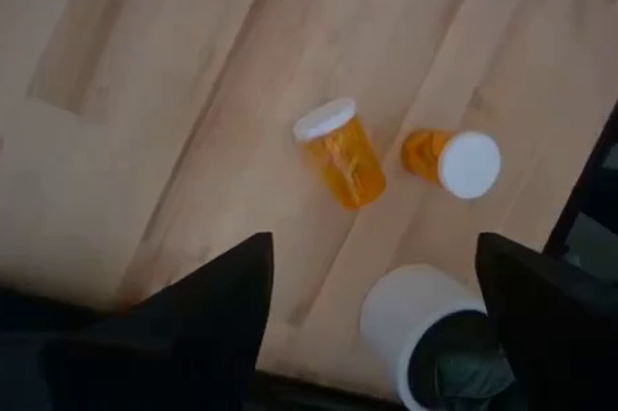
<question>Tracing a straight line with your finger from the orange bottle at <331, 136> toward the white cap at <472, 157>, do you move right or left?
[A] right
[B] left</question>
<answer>A</answer>
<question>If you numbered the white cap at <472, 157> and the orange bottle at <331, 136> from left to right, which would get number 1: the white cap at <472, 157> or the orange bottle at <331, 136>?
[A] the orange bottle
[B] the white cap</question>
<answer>A</answer>
